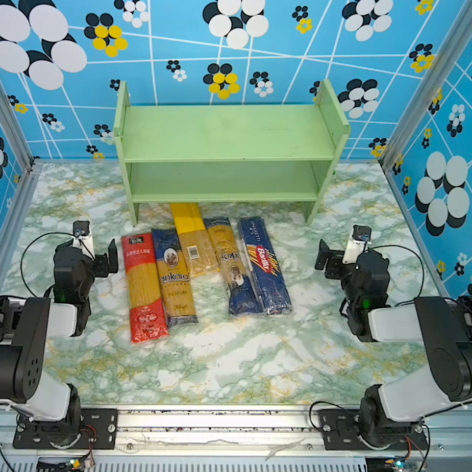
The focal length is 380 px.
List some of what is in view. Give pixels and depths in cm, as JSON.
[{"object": "green wooden shelf", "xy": [251, 154], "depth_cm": 85.9}]
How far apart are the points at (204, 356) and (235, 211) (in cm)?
41.8
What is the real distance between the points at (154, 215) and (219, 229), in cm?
19.7
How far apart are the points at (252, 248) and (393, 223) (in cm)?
42.9
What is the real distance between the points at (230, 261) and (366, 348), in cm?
36.1
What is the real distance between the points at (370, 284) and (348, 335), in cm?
22.2
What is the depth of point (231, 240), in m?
1.020
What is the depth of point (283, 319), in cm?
89.5
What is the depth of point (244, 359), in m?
0.839
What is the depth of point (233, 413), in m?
0.780
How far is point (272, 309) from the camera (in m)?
0.879
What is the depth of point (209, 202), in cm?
111.4
